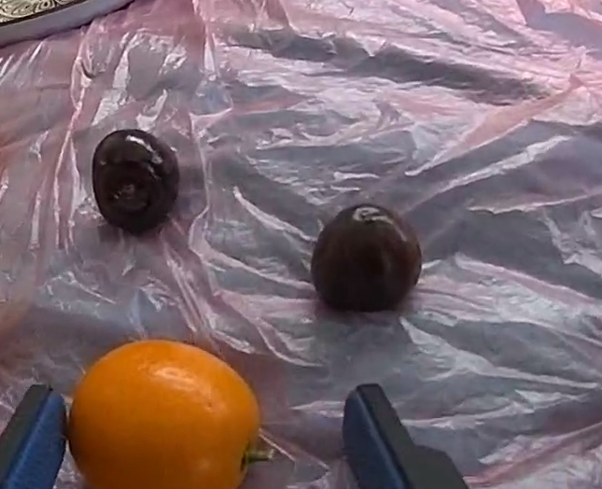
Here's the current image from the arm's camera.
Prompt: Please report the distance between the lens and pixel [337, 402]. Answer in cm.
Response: 13.1

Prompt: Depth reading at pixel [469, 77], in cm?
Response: 19.6

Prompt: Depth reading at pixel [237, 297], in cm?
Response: 15.0

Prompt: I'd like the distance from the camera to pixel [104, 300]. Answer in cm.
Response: 14.8

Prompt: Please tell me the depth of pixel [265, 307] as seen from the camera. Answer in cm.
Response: 14.8

